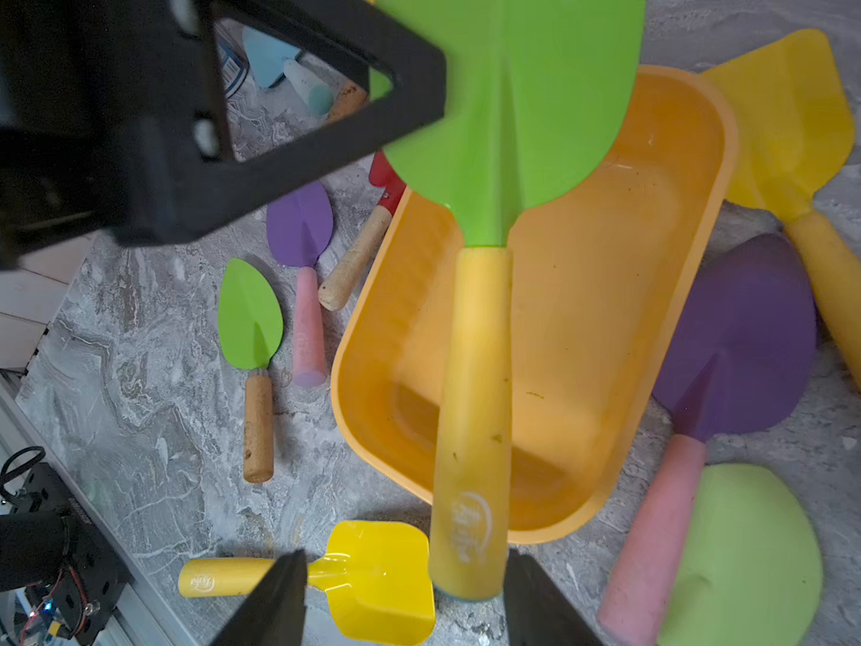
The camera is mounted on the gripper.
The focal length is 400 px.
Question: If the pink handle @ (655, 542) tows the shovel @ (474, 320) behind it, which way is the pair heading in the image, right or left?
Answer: Right.

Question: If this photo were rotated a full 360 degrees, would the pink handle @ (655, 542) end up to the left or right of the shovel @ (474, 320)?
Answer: Right.

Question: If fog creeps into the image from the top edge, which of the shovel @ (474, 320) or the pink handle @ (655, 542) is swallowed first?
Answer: The shovel.

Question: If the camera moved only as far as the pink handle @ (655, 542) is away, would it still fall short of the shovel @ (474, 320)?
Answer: No.

